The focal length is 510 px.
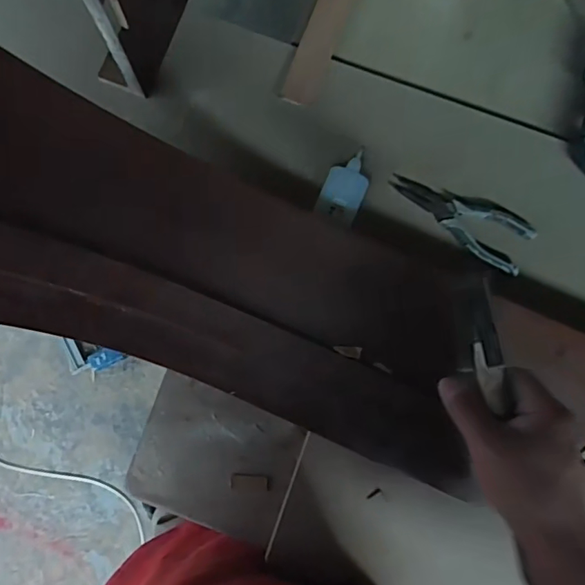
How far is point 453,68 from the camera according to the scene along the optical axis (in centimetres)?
63.3

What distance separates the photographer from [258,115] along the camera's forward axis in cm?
59.0

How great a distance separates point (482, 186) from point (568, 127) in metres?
0.14

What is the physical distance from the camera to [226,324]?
0.53m

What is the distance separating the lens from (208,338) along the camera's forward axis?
21.02 inches

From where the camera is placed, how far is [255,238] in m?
0.58

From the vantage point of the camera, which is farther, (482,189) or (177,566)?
(482,189)

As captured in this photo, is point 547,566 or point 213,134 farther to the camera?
point 213,134

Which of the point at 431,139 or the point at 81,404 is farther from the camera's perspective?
the point at 81,404

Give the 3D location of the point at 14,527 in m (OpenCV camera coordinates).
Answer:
(-0.778, 0.652, 1.317)

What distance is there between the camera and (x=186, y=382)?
0.58 meters

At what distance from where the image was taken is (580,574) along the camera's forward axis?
1.190 feet

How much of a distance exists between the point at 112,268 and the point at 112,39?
0.728ft

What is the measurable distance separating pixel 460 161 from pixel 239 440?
0.50 m

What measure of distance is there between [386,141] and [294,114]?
0.28m

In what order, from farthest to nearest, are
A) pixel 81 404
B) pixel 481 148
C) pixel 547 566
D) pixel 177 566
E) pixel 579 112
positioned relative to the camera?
pixel 81 404, pixel 481 148, pixel 579 112, pixel 177 566, pixel 547 566

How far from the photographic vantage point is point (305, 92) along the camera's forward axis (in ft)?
1.95

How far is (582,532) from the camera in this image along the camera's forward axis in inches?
14.68

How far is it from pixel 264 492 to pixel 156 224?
321 mm

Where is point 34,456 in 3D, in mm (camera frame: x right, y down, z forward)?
(-723, 455, 1330)

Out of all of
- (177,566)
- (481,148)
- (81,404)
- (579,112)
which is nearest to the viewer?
(177,566)

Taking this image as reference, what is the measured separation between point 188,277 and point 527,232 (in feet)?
1.26

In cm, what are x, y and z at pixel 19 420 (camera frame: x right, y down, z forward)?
(-77.2, 36.1, 133.9)
